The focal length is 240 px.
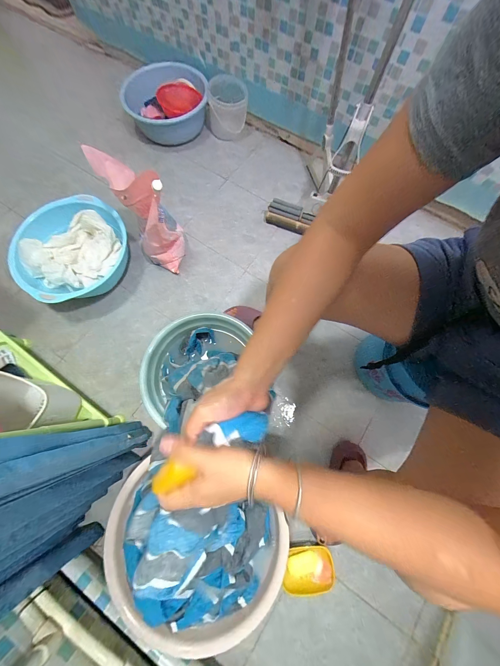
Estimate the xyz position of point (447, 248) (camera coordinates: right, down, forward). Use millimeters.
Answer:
(330, -142, 397)

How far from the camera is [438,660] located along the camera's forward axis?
55.4 cm

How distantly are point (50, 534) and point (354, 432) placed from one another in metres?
0.78

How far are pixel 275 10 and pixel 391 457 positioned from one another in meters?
1.35

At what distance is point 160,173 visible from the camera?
1021 millimetres

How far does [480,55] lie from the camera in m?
0.14

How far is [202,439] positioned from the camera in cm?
27.0

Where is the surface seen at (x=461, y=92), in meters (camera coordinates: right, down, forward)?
(0.140, -0.159, 0.157)

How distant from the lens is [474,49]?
0.15m

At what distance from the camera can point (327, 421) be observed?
0.74m

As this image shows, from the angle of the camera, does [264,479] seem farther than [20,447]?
No

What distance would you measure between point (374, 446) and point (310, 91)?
122.6 centimetres

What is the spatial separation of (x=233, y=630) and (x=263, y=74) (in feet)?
5.36

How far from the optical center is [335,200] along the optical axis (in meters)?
0.26

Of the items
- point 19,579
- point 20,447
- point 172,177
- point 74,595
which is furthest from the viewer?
point 172,177

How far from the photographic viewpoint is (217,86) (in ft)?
3.26

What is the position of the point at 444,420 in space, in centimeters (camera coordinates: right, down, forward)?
(33.4, 14.9, 40.7)

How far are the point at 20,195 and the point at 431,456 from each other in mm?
1625

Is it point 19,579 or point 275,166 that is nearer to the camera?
point 19,579

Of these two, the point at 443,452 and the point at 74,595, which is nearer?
the point at 443,452

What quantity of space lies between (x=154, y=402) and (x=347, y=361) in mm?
591

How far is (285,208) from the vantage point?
871 mm

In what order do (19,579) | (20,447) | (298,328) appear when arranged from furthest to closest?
(19,579) > (20,447) > (298,328)
